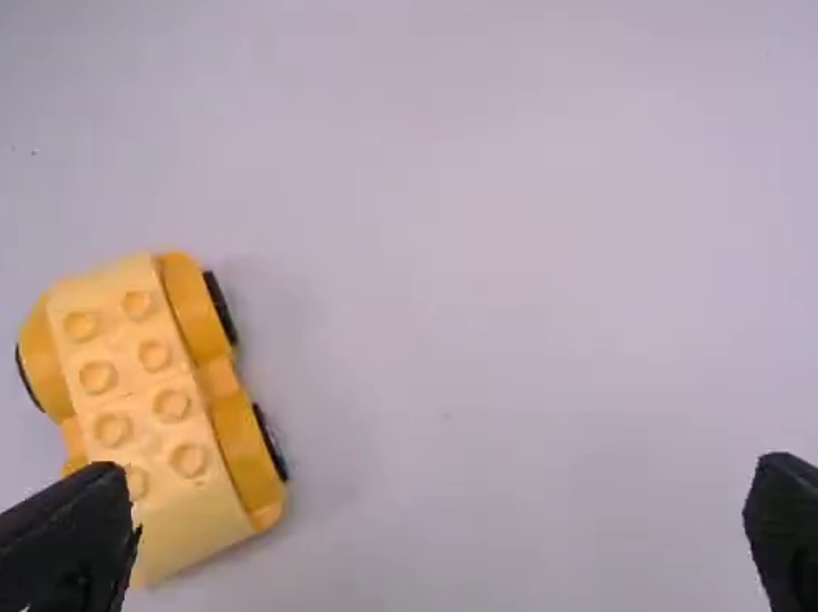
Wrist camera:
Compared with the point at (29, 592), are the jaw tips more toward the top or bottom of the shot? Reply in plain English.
The jaw tips are nearer the top of the shot than the point at (29, 592).

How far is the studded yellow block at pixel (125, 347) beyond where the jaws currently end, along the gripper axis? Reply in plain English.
Measured along the approach axis, the fingertips are short of the studded yellow block at pixel (125, 347) by 84 mm.

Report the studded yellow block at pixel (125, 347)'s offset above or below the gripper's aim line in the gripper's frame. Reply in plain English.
For the arm to point straight at the studded yellow block at pixel (125, 347), its up/down shift in the gripper's frame is 31 mm down.

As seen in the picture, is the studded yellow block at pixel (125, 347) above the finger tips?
Yes.

